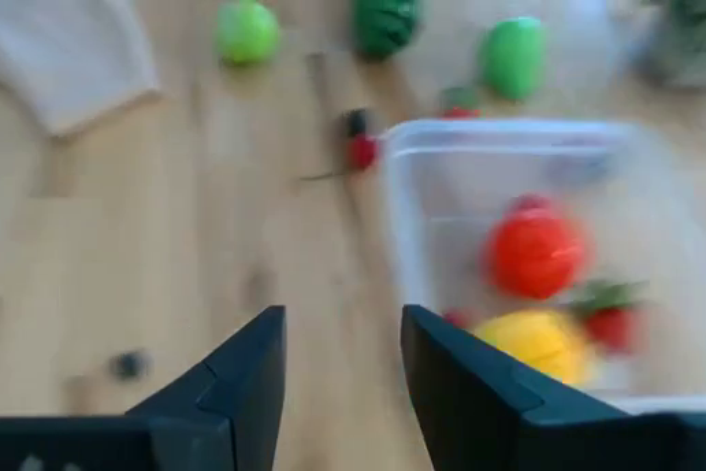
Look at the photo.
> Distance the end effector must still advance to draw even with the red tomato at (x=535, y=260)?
It's 5.6 inches.
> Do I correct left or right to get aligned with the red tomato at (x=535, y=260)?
Right, that's it.
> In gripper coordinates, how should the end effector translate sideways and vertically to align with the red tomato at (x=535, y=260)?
Move 4.7 inches right and 1.6 inches down.
